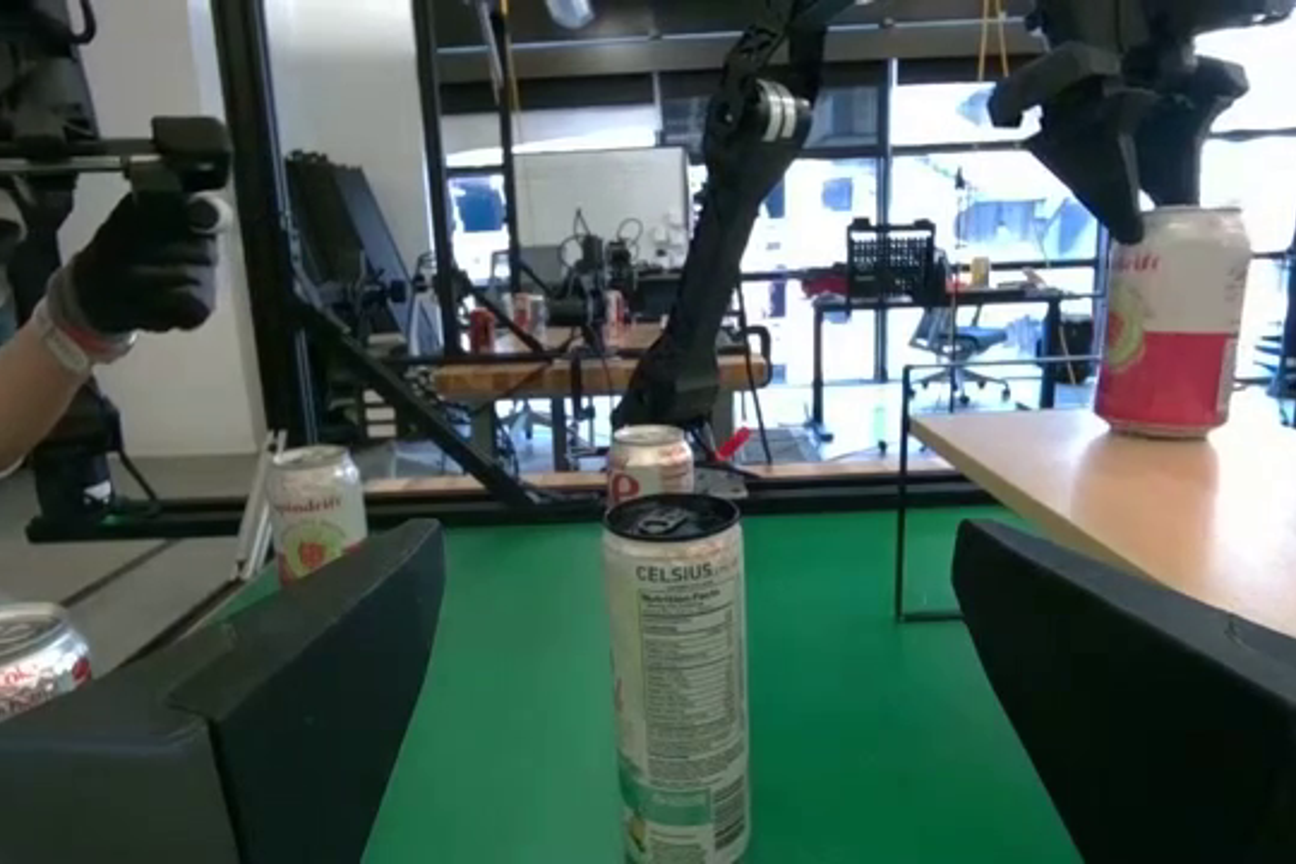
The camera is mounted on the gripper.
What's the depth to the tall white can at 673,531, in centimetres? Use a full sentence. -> The range from the camera to the tall white can at 673,531 is 27.6 centimetres.
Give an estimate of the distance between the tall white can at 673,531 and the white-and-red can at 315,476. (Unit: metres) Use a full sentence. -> Between the tall white can at 673,531 and the white-and-red can at 315,476, the distance is 0.320 metres.
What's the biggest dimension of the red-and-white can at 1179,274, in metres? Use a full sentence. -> Physically, the red-and-white can at 1179,274 is about 0.123 metres in length.
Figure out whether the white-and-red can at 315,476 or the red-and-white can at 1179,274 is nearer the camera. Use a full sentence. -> Of the red-and-white can at 1179,274 and the white-and-red can at 315,476, nearest the camera position is the red-and-white can.
